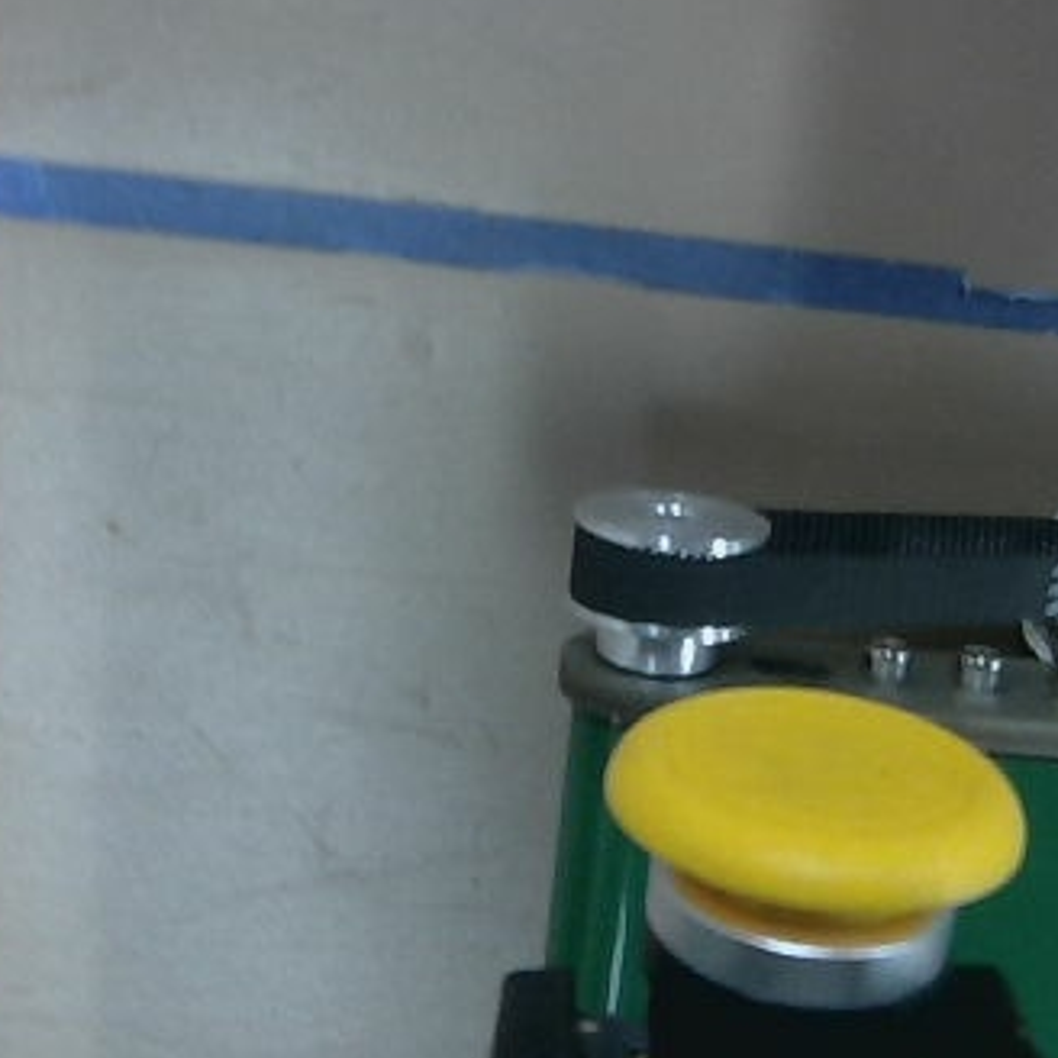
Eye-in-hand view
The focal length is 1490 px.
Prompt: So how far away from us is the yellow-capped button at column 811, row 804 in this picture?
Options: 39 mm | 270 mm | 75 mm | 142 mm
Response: 142 mm

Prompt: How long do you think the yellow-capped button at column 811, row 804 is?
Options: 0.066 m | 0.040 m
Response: 0.040 m

